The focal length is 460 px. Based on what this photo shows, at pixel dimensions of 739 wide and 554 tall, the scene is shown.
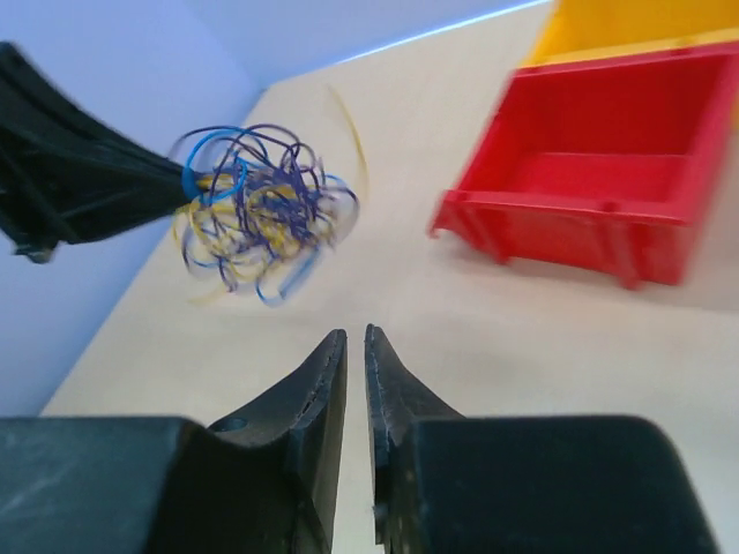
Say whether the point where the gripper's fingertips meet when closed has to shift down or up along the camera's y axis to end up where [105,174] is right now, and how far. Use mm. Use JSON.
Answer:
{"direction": "up", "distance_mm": 77}

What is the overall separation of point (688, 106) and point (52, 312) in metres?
0.787

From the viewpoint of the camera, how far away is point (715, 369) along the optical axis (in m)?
0.230

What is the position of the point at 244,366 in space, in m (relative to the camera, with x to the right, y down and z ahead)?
(-0.124, 0.083, 0.442)

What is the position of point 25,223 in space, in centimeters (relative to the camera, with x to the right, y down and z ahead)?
(-19.2, -3.2, 25.1)

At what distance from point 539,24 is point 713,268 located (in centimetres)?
34.5

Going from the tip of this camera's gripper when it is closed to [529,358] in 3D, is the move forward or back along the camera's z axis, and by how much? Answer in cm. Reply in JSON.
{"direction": "forward", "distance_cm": 14.0}

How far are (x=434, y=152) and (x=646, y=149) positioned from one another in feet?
0.647

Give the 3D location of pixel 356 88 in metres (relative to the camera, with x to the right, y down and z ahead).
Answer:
(-0.022, -0.269, 0.637)

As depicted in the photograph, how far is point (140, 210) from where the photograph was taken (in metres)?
0.267

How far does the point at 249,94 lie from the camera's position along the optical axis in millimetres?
868

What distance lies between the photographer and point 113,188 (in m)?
0.254

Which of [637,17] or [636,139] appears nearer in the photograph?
[636,139]

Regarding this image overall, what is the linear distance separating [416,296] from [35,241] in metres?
0.256

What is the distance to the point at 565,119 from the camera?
0.329 metres

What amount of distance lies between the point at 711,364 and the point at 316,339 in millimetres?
283

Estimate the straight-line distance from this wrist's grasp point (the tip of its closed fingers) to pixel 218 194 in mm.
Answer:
161

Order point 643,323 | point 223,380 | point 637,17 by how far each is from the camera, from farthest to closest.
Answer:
point 223,380 > point 637,17 > point 643,323

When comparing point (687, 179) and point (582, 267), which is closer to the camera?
point (687, 179)

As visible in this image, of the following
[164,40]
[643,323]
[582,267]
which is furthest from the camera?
[164,40]

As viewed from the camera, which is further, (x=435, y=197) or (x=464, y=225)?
(x=435, y=197)

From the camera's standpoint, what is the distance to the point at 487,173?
1.176ft

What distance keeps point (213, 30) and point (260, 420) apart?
2.864ft

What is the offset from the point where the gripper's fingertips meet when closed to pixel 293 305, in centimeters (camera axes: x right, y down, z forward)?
(-7.1, 0.5, 30.1)

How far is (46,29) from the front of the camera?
2.066 ft

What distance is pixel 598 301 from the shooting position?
283mm

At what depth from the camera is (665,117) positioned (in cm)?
28.5
